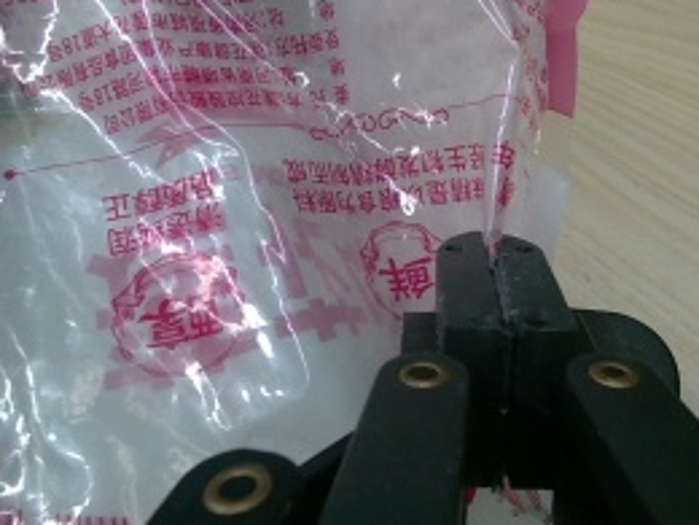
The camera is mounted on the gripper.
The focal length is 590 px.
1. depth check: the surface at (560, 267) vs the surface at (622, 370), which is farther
surface at (560, 267)
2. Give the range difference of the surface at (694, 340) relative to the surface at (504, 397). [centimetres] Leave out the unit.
12.3
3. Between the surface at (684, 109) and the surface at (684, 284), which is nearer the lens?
surface at (684, 284)
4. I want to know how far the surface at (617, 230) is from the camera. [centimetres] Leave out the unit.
23.9
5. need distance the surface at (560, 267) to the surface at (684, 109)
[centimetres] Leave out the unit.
11.0
